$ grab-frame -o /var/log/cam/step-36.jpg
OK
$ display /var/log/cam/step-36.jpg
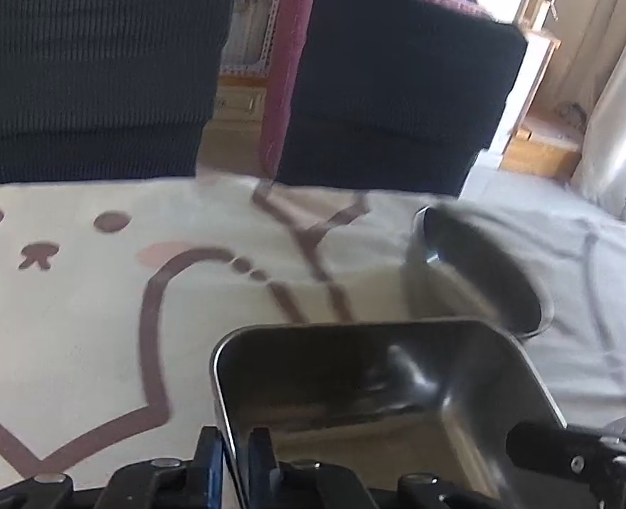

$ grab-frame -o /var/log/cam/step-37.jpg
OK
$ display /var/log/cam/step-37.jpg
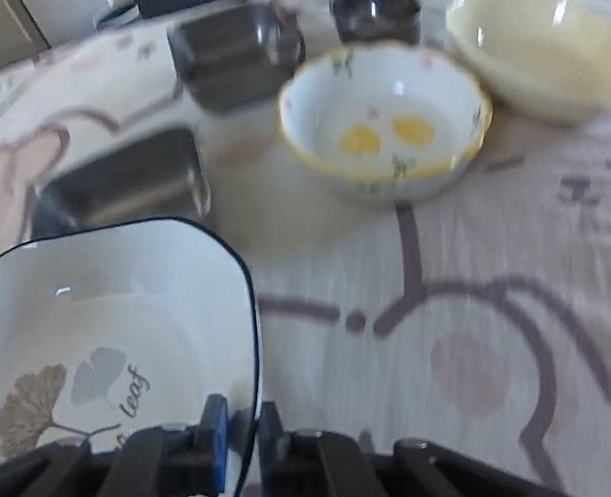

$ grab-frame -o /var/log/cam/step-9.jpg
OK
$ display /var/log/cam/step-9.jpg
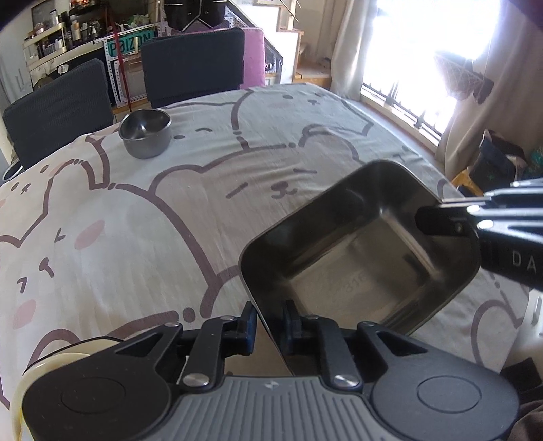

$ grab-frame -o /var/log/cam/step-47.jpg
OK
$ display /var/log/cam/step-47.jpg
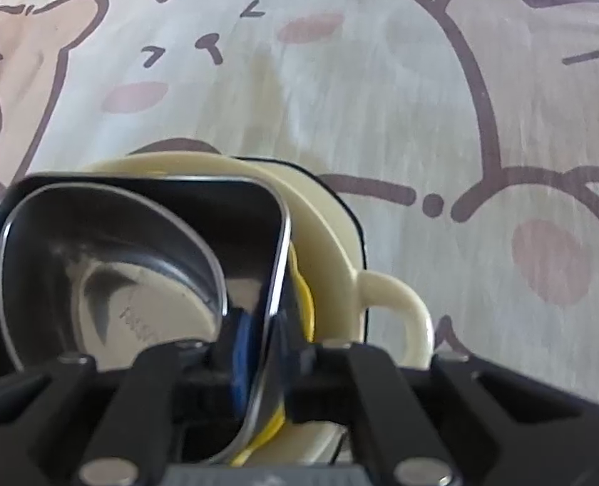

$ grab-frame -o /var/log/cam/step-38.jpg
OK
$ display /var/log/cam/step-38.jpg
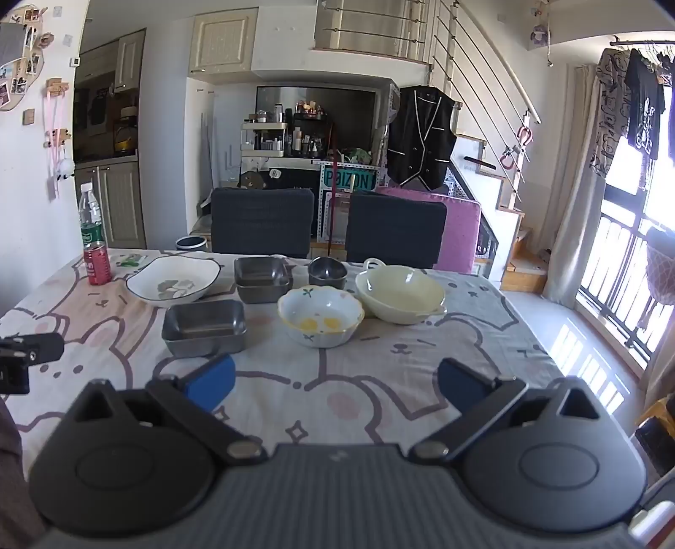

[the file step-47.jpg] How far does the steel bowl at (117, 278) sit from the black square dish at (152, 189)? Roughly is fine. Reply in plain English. It comes to 4 cm.
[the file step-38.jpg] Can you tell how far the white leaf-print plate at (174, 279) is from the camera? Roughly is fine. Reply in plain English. 65 cm from the camera.
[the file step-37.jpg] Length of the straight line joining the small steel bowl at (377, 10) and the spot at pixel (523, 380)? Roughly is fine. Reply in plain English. Estimated: 38 cm.
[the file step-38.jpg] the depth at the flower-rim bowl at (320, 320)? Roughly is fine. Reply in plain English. It's 57 cm away.
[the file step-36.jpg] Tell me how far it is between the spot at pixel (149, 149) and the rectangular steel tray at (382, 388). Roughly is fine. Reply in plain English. Approximately 67 cm.
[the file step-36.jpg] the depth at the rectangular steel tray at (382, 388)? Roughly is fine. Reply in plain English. The camera is 20 cm from the rectangular steel tray at (382, 388).
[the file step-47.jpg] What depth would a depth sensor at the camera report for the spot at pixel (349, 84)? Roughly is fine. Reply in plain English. Approximately 34 cm.
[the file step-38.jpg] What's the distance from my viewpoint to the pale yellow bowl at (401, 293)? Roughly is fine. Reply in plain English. About 65 cm from the camera.
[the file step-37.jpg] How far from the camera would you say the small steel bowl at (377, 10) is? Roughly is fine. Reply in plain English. 45 cm, roughly.
